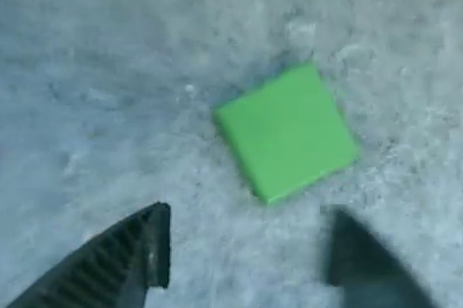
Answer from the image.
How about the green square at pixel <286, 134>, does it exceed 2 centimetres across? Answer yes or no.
yes
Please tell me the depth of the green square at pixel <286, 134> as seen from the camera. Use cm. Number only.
16.9
